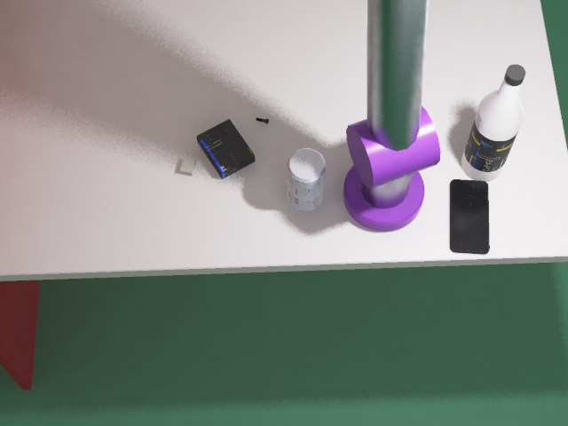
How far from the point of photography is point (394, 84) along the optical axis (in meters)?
1.455

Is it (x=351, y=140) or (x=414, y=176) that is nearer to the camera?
(x=351, y=140)

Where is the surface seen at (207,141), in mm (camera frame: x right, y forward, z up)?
(-140, 1824, 130)

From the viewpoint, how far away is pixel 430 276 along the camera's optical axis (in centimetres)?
247.2

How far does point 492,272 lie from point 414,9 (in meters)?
1.260

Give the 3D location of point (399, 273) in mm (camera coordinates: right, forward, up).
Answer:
(287, 2475, -151)

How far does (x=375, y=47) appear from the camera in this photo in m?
1.410

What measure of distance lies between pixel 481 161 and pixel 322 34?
428mm

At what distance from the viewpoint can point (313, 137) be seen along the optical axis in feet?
6.094

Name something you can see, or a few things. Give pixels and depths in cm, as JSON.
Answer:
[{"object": "phone", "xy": [469, 216], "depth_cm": 177.7}, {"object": "can", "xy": [305, 179], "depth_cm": 168.2}]

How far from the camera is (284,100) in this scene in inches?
74.49

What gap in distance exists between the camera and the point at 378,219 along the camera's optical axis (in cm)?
174.5

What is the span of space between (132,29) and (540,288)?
1186 millimetres

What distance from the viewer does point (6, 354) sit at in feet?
7.026

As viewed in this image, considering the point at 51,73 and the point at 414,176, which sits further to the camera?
the point at 51,73

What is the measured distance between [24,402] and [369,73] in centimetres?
130.5

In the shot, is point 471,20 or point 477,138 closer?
point 477,138

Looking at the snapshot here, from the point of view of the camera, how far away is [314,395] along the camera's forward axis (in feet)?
7.684
